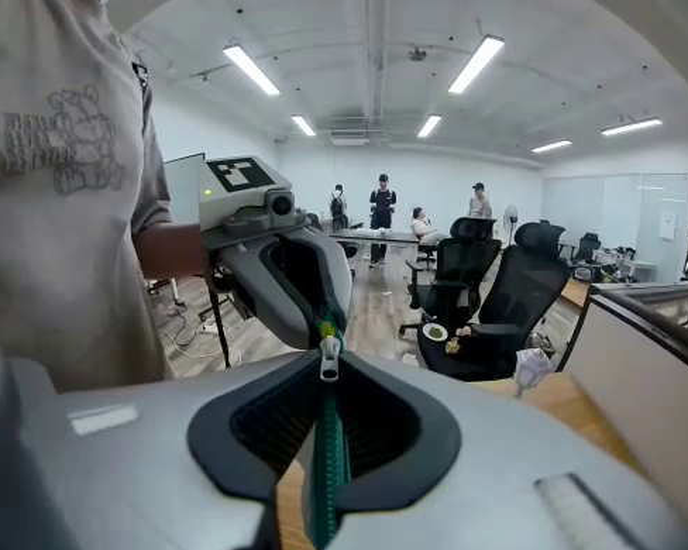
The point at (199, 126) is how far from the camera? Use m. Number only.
2.68
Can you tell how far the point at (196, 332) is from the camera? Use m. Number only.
1.99
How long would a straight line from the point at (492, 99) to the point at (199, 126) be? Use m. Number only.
5.66
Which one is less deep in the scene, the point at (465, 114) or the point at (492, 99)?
point at (492, 99)
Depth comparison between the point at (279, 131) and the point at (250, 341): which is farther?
point at (279, 131)
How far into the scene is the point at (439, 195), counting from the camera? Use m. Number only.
5.03
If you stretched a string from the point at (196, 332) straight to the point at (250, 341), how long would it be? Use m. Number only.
0.67
